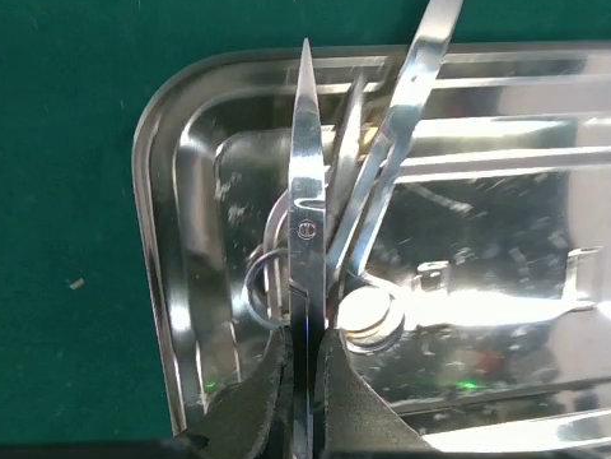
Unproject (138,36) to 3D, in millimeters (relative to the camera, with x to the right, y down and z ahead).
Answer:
(-48, -56, 150)

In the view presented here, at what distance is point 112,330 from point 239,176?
0.07 m

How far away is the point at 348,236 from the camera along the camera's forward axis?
0.537ft

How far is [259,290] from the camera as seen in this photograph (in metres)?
0.17

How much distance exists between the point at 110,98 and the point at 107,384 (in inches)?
3.71

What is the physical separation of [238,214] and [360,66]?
0.198ft

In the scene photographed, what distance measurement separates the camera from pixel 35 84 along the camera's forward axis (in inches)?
5.92

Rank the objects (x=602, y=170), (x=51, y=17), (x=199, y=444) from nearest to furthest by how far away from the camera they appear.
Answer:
1. (x=199, y=444)
2. (x=51, y=17)
3. (x=602, y=170)

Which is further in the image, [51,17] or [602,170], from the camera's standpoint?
[602,170]

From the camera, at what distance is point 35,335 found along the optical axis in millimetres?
166

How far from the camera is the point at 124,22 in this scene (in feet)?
0.49

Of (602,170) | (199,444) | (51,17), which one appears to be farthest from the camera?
(602,170)

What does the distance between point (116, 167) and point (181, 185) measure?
0.02m

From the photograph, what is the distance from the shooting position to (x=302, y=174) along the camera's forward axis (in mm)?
129

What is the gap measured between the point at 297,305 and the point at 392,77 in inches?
3.08

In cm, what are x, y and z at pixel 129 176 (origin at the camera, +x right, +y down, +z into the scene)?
(-5.4, -1.6, 15.8)

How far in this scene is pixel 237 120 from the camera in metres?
0.16

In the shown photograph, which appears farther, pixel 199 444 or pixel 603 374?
pixel 603 374

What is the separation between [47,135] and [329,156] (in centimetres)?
8.4

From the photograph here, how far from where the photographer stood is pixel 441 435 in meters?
0.19

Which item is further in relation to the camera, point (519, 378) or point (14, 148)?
point (519, 378)

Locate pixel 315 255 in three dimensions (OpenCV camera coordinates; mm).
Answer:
(3, 7, 127)

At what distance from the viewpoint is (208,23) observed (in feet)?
0.49
